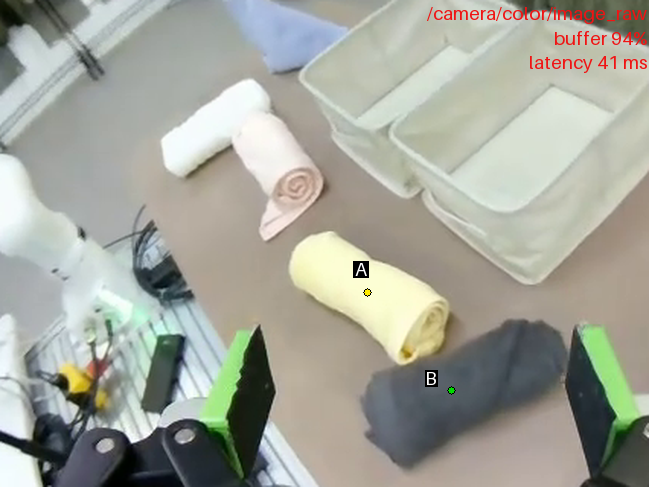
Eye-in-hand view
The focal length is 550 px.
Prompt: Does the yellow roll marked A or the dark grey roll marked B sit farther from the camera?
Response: the yellow roll

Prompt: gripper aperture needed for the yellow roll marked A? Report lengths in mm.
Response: 76 mm

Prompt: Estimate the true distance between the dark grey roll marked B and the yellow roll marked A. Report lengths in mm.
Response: 149 mm

